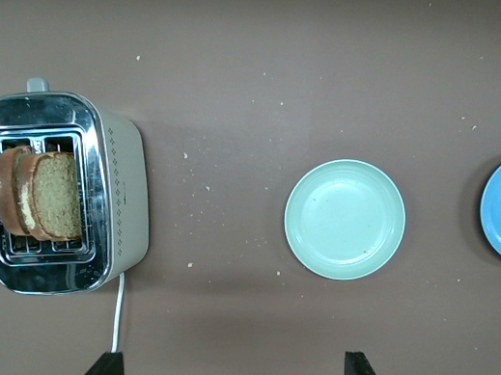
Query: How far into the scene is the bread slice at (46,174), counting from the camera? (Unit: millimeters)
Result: around 426 mm
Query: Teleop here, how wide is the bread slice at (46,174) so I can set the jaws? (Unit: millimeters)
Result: around 68 mm
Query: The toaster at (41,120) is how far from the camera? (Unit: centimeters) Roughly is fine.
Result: around 44 cm
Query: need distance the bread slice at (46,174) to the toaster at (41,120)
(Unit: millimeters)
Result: around 71 mm
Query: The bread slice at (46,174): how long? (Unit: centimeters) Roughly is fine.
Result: around 10 cm
